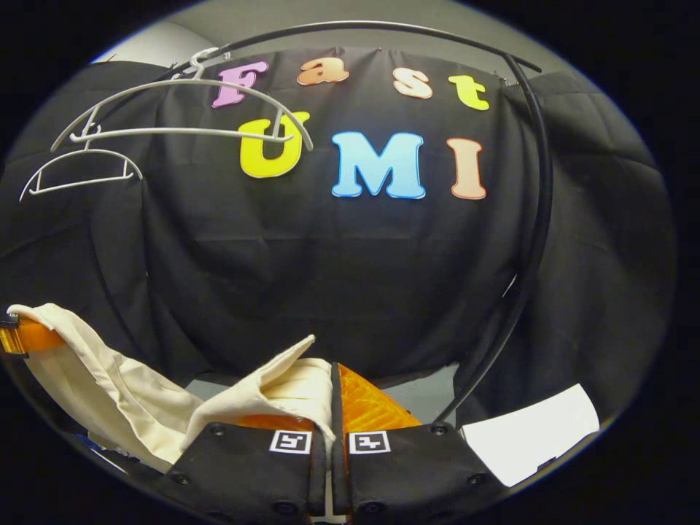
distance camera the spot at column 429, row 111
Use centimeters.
77.4 centimeters or so.
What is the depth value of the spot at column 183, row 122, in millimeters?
The camera is 736 millimeters from the spot at column 183, row 122.
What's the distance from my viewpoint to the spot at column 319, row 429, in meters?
Looks like 0.074 meters.
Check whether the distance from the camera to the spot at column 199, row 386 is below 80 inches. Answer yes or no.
Yes.
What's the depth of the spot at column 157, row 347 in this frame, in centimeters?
85.3 centimeters.
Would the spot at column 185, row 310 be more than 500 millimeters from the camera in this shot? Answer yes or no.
Yes.
